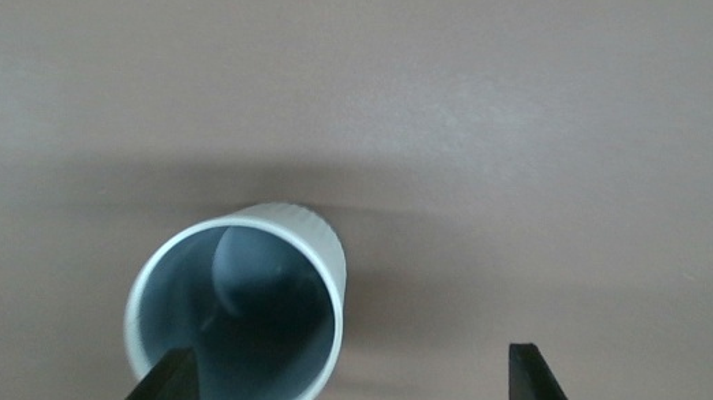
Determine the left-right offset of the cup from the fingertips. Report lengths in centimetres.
6.8 to the left
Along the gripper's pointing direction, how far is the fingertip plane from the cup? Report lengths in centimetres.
12.8
